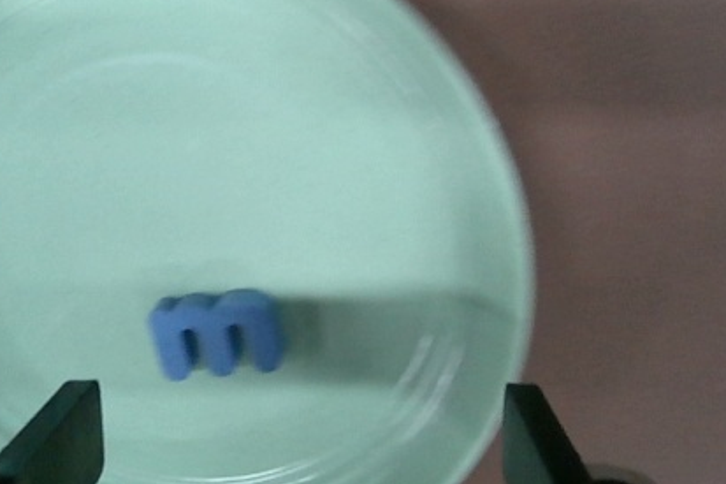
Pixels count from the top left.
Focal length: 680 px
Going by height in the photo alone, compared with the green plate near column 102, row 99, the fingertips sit lower.
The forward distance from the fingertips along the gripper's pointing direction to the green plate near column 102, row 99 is 1.2 in.
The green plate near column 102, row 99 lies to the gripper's left.
